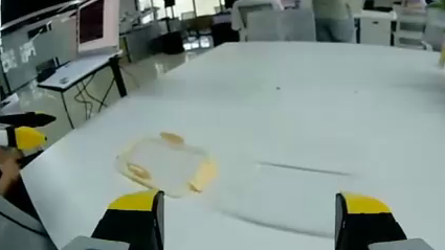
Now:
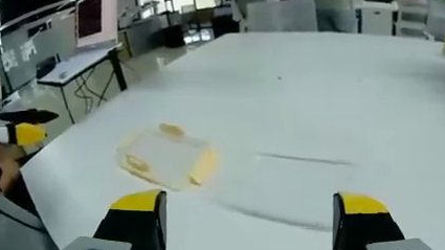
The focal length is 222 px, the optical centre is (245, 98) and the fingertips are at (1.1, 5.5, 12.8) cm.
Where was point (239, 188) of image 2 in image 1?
[238, 196]
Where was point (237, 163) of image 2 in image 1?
[236, 172]
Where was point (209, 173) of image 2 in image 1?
[208, 181]
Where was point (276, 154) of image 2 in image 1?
[276, 163]
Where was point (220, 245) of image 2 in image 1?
out of view
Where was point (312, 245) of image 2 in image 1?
out of view
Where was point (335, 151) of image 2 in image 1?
[334, 160]
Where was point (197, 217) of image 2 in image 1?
[196, 223]
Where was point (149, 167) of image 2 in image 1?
[150, 175]
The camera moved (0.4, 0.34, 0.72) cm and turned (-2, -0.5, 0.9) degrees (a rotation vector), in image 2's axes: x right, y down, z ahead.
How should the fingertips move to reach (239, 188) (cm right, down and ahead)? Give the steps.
Same point in image 1: (238, 196)
Lens distortion: small
Without the rotation = (238, 196) rotated by (2, 0.5, -0.9) degrees = (241, 187)
Shift in x = 241 - 239 = 2 px, too small to triangulate
Depth: about 28.0 cm
Right of the camera: about -0.9 cm
Down from the camera: about 12.2 cm
Offset = (right, down, depth) - fingertips = (-0.9, 12.2, 28.0) - (1.1, 5.5, 12.8) = (-2.0, 6.7, 15.2) cm
Between the fingers? no
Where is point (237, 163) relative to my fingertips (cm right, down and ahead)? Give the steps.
Same point in image 1: (236, 172)
Lens distortion: small
Without the rotation = (236, 172) rotated by (2, 0.5, -0.9) degrees = (239, 164)
Shift in x = 239 - 237 = 2 px, too small to triangulate
Depth: about 32.6 cm
Right of the camera: about -1.3 cm
Down from the camera: about 10.0 cm
Offset = (right, down, depth) - fingertips = (-1.3, 10.0, 32.6) - (1.1, 5.5, 12.8) = (-2.4, 4.5, 19.8) cm
Between the fingers? no
